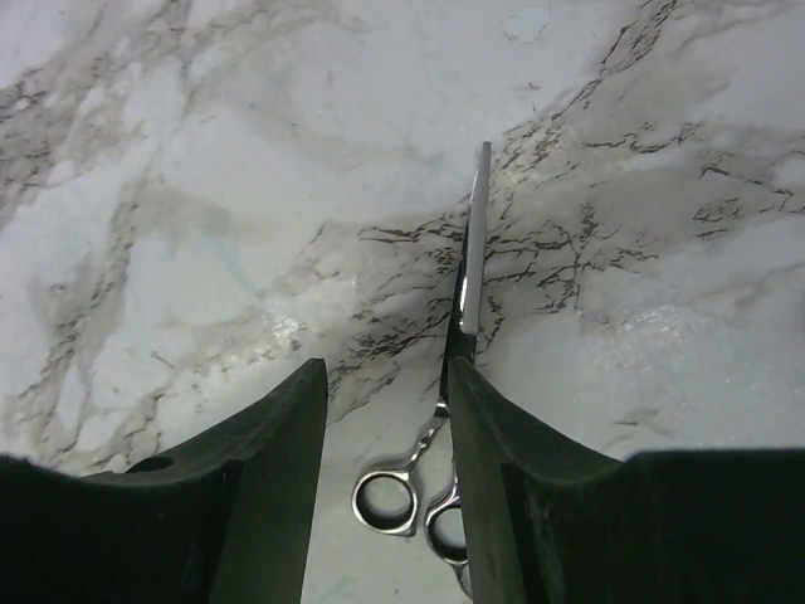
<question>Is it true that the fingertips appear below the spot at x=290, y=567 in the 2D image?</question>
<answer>No.</answer>
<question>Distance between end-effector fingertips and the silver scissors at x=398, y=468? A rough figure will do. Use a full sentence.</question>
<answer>The distance from the fingertips to the silver scissors at x=398, y=468 is 6cm.</answer>
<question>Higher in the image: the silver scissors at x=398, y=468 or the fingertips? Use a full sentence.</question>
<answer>The fingertips are higher in the image.</answer>
